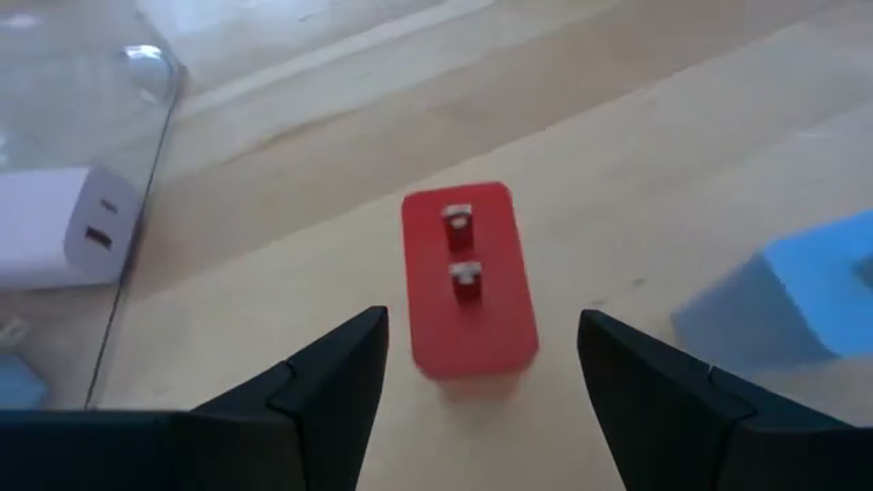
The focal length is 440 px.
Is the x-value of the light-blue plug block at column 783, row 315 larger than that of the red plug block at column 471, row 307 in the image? yes
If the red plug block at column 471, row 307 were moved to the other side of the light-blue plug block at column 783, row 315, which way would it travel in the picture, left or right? right
